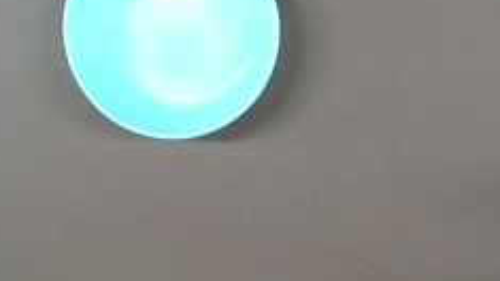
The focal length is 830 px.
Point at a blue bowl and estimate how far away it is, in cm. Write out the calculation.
Position in the image: (173, 30)
Endpoints: (62, 29), (281, 29)
Apparent size = 281 − 62 = 219 px
Actual size ≈ 12.5 cm
Depth = focal length × actual size / apparent size = 830 × 12.5 / 219 = 47.4 cm
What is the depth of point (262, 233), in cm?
50.7
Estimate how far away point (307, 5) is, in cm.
48.9
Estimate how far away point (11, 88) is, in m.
0.50
